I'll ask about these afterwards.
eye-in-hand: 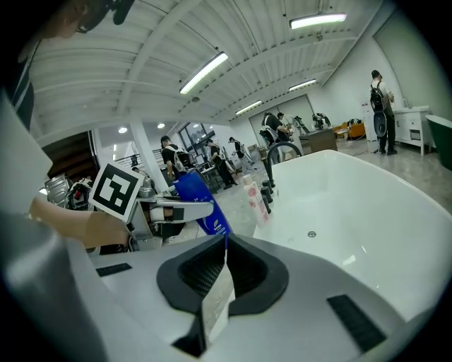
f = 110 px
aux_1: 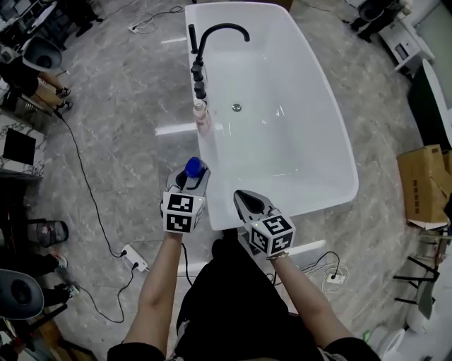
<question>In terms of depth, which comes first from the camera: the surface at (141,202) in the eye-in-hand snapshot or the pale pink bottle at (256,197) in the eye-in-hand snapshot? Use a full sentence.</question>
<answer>Of the two, the surface at (141,202) in the eye-in-hand snapshot and the pale pink bottle at (256,197) in the eye-in-hand snapshot, the one nearest the camera is the surface at (141,202) in the eye-in-hand snapshot.</answer>
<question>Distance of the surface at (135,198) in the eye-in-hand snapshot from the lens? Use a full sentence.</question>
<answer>The range from the camera to the surface at (135,198) in the eye-in-hand snapshot is 112 millimetres.</answer>
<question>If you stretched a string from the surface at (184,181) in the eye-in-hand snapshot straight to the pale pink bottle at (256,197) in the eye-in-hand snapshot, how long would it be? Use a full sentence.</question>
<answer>The actual distance between the surface at (184,181) in the eye-in-hand snapshot and the pale pink bottle at (256,197) in the eye-in-hand snapshot is close to 263 millimetres.</answer>
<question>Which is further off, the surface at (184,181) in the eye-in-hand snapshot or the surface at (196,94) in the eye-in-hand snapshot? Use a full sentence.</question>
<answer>Comparing how far the surface at (184,181) in the eye-in-hand snapshot and the surface at (196,94) in the eye-in-hand snapshot are from the camera, the farther is the surface at (196,94) in the eye-in-hand snapshot.</answer>
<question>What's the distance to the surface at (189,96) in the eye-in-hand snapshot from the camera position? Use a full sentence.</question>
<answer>The surface at (189,96) in the eye-in-hand snapshot has a depth from the camera of 2422 millimetres.</answer>
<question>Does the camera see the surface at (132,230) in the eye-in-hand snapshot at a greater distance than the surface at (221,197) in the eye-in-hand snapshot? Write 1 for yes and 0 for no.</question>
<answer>0</answer>
